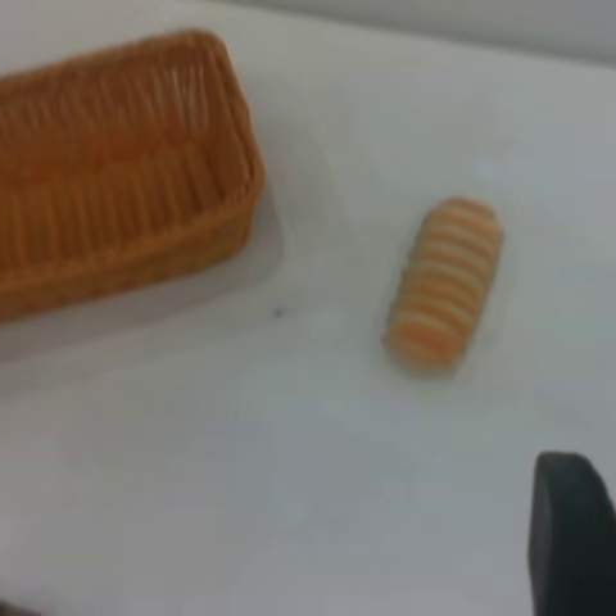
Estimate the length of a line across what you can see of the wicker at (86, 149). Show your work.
Physical size ≈ 18.2 cm
Endpoints: (64, 61), (121, 290)
Size in the image = √((121 − 64)² + (290 − 61)²) = 236 px
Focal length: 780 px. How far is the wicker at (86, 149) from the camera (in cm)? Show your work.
Distance = focal length × physical size ÷ size in the image = 780 × 18.2 ÷ 236 = 60.2 cm
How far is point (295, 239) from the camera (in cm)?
62.3
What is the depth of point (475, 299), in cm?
54.7
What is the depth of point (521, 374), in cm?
54.9
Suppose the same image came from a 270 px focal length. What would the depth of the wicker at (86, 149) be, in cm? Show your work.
Distance = focal length × physical size ÷ size in the image = 270 × 18.2 ÷ 236 = 20.8 cm
